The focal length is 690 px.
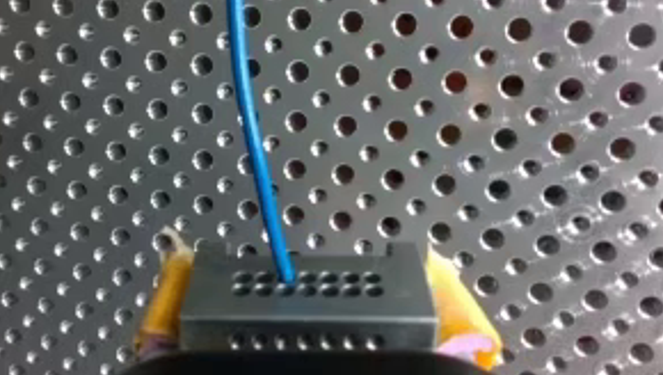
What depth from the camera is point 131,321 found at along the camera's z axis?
0.319 meters

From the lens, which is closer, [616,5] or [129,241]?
[616,5]

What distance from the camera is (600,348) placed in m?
0.280

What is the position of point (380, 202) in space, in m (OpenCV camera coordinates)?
(0.020, 0.006, 0.279)

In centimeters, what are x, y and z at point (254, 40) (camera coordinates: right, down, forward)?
(-3.0, -5.8, 26.8)

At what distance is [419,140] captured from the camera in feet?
0.880

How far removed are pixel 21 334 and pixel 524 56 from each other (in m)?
0.266

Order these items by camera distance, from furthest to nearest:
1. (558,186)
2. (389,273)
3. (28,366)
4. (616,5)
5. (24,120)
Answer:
(28,366) > (24,120) > (558,186) > (616,5) > (389,273)

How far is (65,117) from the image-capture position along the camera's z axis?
29.4cm

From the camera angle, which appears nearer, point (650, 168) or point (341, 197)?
point (650, 168)

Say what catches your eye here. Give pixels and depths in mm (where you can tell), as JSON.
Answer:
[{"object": "black connector", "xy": [307, 300], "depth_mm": 108}, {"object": "blue cable", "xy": [248, 94]}]

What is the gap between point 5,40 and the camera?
0.289 metres

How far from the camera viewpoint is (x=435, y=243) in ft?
0.919

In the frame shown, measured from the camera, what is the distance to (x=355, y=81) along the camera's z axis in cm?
26.8

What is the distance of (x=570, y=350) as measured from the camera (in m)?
0.282

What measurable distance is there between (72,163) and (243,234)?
83 millimetres

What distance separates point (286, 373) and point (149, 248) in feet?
0.772

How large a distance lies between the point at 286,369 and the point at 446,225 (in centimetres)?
19.9
